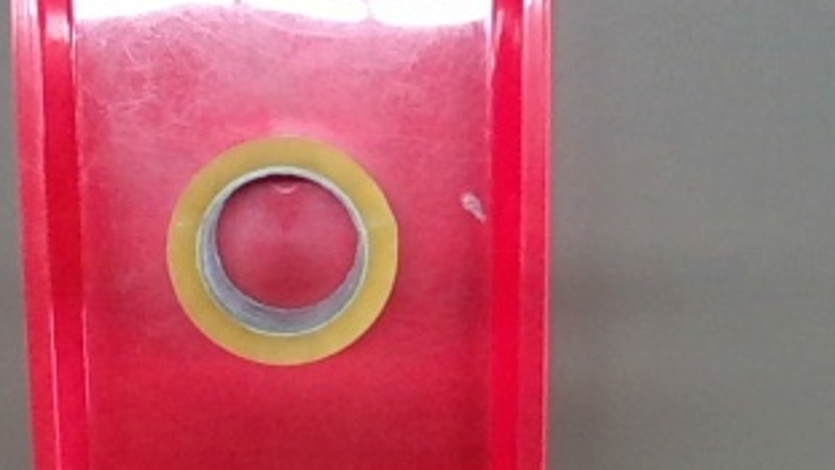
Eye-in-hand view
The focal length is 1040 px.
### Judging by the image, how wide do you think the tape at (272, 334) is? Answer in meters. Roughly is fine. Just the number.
0.11

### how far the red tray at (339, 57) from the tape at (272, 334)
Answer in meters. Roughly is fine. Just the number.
0.15

